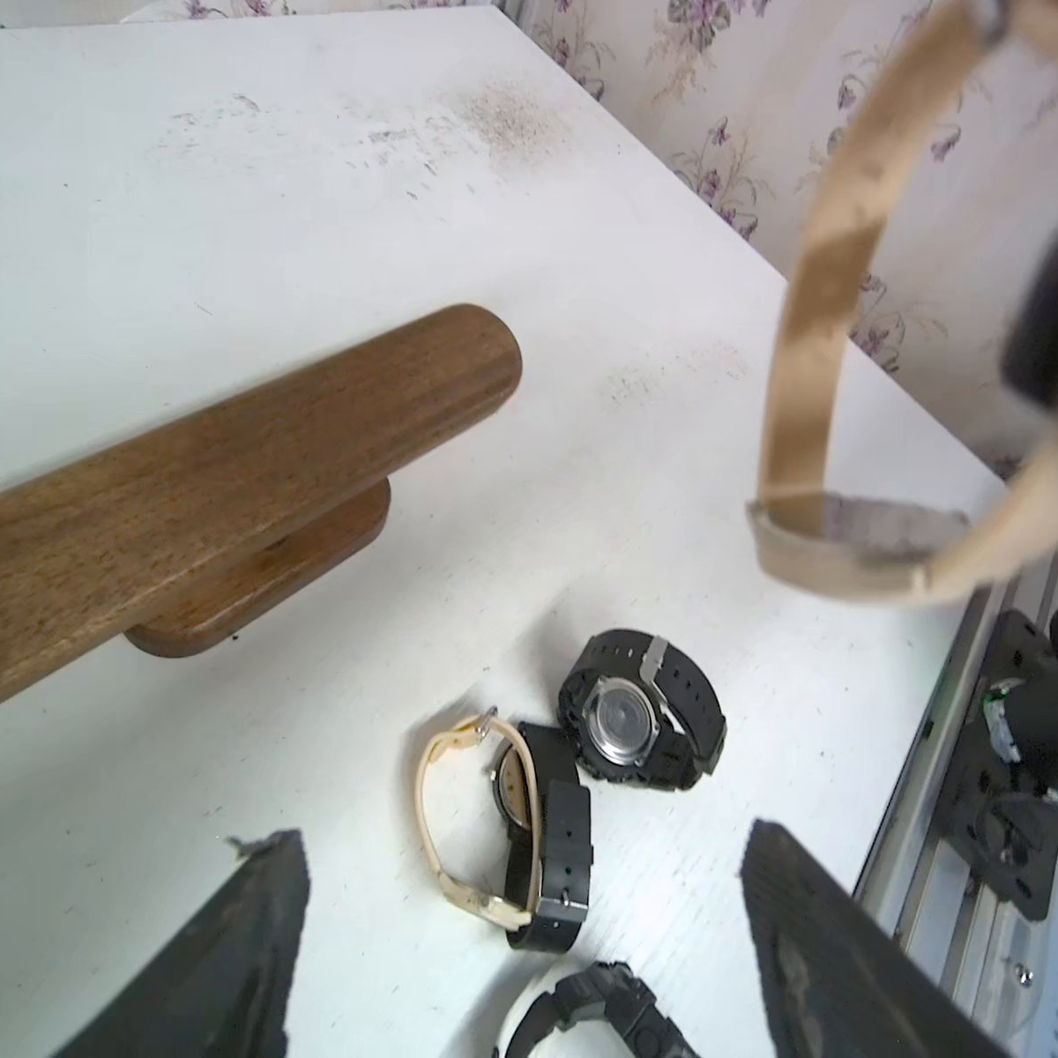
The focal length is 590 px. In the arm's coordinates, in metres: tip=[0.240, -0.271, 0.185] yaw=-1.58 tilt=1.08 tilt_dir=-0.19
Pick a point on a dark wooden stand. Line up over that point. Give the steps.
Dark wooden stand: pixel (152, 524)
Going straight down, the gripper lands at: (389, 905)
Gap right in the image ≈ -0.098 m
Gap up in the image ≈ 0.092 m
Image right, in the arm's axes = (cos(yaw), sin(yaw)) = (cos(-1.58), sin(-1.58)) = (-0.009, -1.000)
Image up, in the arm's axes = (-sin(yaw), cos(yaw)) = (1.000, -0.009)
Move = gap right × image right + gap up × image up = -0.098 × (-0.009, -1.000) + 0.092 × (1.000, -0.009) = (0.093, 0.097) m
Goal = tip + move = (0.240, -0.271) + (0.093, 0.097) = (0.333, -0.174) m
Distance to move = √(0.093² + 0.097²) = 0.134 m
Lined up before moving (within 0.02 m)? 0.134 ≥ 0.02, so no
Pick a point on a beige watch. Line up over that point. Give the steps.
Beige watch: pixel (812, 365)
Going straight down, the gripper lands at: (389, 905)
Gap right in the image ≈ 0.031 m
Gap up in the image ≈ 0.064 m
Image right, in the arm's axes = (cos(yaw), sin(yaw)) = (cos(-1.58), sin(-1.58)) = (-0.009, -1.000)
Image up, in the arm's axes = (-sin(yaw), cos(yaw)) = (1.000, -0.009)
Move = gap right × image right + gap up × image up = 0.031 × (-0.009, -1.000) + 0.064 × (1.000, -0.009) = (0.064, -0.032) m
Goal = tip + move = (0.240, -0.271) + (0.064, -0.032) = (0.304, -0.303) m
Distance to move = √(0.064² + (-0.032)²) = 0.072 m
Lined up before moving (within 0.02 m)? 0.072 ≥ 0.02, so no
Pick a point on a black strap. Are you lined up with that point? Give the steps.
Black strap: pixel (559, 843)
Going straight down, the gripper lands at: (389, 905)
Gap right in the image ≈ 0.058 m
Gap up in the image ≈ 0.019 m
Image right, in the arm's axes = (cos(yaw), sin(yaw)) = (cos(-1.58), sin(-1.58)) = (-0.009, -1.000)
Image up, in the arm's axes = (-sin(yaw), cos(yaw)) = (1.000, -0.009)
Move = gap right × image right + gap up × image up = 0.058 × (-0.009, -1.000) + 0.019 × (1.000, -0.009) = (0.018, -0.058) m
Goal = tip + move = (0.240, -0.271) + (0.018, -0.058) = (0.258, -0.329) m
Distance to move = √(0.018² + (-0.058)²) = 0.061 m
Lined up (within 0.02 m)? 0.061 ≥ 0.02, so no
